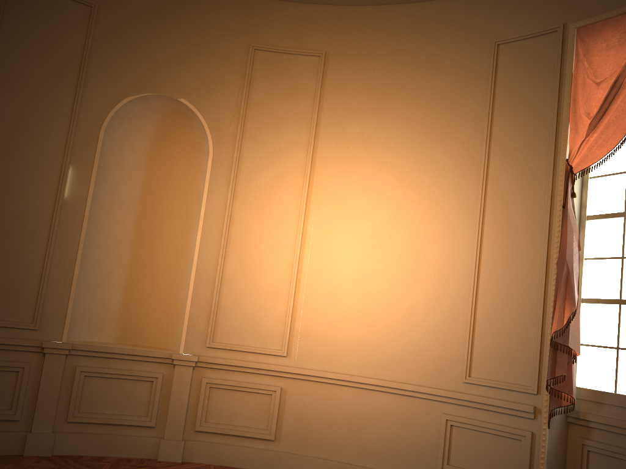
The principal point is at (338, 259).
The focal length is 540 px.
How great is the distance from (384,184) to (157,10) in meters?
2.60

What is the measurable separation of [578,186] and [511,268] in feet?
2.59

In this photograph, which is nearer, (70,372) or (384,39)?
(70,372)

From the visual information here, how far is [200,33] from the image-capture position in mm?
4997

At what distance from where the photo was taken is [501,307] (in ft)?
13.5

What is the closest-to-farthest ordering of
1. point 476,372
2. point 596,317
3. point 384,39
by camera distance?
point 596,317 < point 476,372 < point 384,39

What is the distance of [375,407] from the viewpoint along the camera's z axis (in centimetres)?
447

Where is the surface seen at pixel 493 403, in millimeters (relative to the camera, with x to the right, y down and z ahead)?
(1140, 1059, 3988)

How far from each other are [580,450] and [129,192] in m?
4.34

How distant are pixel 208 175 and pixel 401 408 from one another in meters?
2.63

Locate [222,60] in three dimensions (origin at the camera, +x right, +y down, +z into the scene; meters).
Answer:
(-1.07, -1.84, 5.01)

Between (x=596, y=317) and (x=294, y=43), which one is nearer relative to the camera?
(x=596, y=317)

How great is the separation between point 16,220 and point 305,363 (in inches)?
103

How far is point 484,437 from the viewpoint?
4.03m

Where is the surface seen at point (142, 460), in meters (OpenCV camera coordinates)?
(-1.61, 1.66, 4.46)

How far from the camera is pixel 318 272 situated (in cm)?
477

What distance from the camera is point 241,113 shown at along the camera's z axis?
16.3 ft

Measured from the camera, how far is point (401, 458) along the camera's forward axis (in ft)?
14.2

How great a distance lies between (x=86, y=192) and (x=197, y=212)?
94 cm

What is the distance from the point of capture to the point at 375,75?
4931 millimetres

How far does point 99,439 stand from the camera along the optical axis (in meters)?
4.44

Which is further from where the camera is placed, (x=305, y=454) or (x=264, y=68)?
(x=264, y=68)

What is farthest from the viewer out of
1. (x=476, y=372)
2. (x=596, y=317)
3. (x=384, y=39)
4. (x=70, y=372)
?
(x=384, y=39)
